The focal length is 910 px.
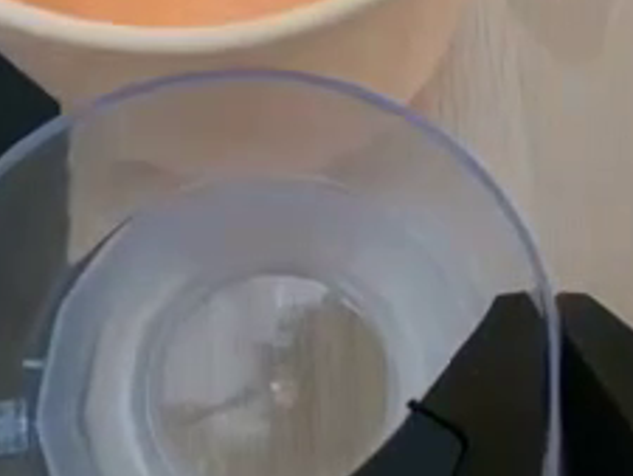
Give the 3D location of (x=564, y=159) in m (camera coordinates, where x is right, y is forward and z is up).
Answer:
(0.054, 0.194, 0.017)

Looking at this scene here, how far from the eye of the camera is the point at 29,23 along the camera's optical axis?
0.094m

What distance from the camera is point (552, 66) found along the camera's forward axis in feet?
0.647

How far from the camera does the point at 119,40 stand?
0.315ft

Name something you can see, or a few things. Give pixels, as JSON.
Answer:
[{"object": "clear glass cup", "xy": [212, 328]}]

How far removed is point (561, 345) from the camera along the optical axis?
3.49 inches

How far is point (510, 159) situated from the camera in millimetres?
194

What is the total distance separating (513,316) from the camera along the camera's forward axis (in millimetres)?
95

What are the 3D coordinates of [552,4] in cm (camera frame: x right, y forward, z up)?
(5.4, 20.0, 5.3)

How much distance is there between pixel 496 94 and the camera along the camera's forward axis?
7.71 inches

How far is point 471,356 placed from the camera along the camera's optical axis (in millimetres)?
85
